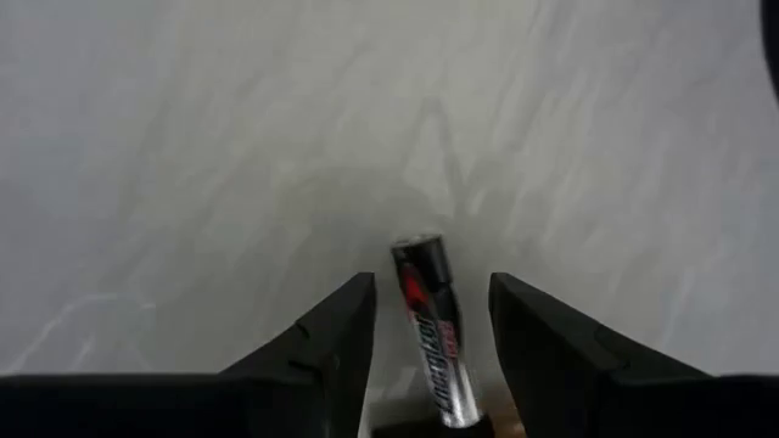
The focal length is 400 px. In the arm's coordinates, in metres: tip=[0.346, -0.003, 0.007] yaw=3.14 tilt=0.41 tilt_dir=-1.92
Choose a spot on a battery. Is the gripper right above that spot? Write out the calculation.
Battery: pixel (429, 329)
Going straight down, the gripper lands at: (428, 291)
Gap right in the picture ≈ -0.003 m
Gap up in the picture ≈ -0.008 m
Picture right, in the arm's axes = (cos(yaw), sin(yaw)) = (cos(3.14), sin(3.14)) = (-1.000, 0.002)
Picture up, in the arm's axes = (-sin(yaw), cos(yaw)) = (-0.002, -1.000)
Move = gap right · picture right + gap up · picture up = -0.003 · (-1.000, 0.002) + (-0.008) · (-0.002, -1.000) = (0.003, 0.008) m
New position = tip + move = (0.346, -0.003) + (0.003, 0.008) = (0.349, 0.005) m
Distance to move = √(0.003² + 0.008²) = 0.009 m
Lined up (within 0.02 m)? 0.009 < 0.02, so yes
